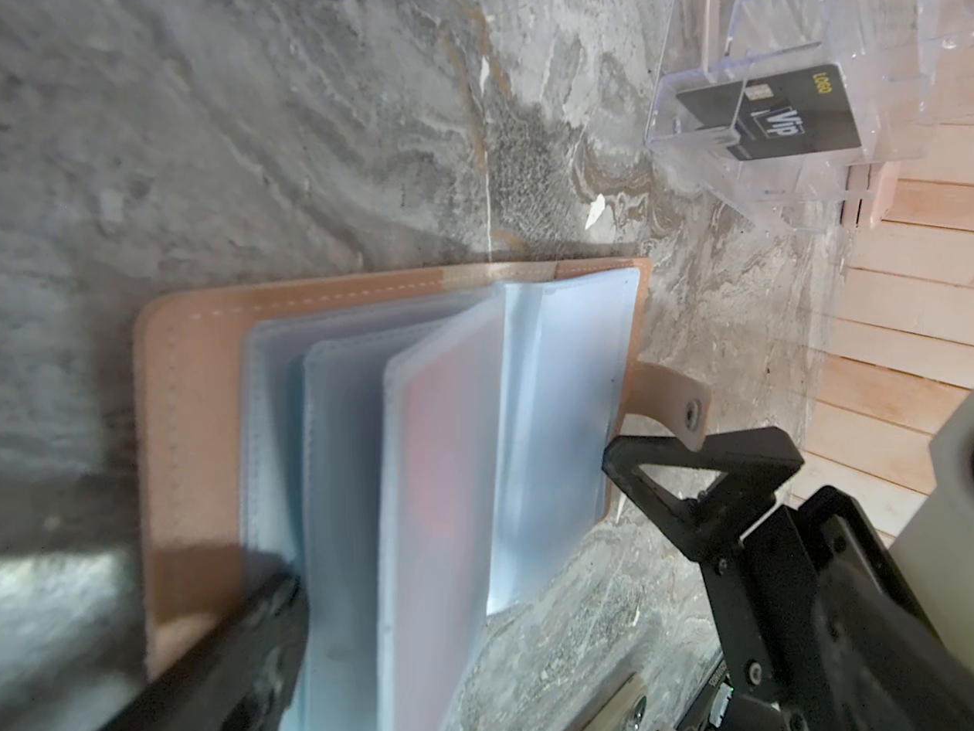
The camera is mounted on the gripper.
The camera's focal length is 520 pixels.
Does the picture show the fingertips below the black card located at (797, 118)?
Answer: Yes.
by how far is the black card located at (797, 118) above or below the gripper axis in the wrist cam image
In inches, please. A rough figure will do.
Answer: Up 2 inches.
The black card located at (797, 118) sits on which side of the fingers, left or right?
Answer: Right.
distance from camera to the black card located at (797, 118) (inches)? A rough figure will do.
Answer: 8 inches.
